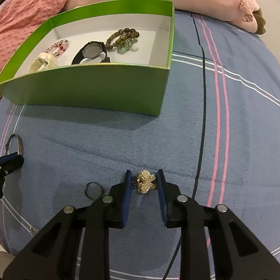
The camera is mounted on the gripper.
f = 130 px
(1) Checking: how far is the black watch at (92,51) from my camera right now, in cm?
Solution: 16.2 cm or so.
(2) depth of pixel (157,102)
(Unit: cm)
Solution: Around 11.7 cm.
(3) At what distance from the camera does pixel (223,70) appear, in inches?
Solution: About 6.5 in.
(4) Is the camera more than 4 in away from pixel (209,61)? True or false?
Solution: True
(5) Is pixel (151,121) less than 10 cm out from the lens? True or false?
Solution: False
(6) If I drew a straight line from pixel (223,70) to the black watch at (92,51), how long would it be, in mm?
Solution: Roughly 212 mm in a straight line.
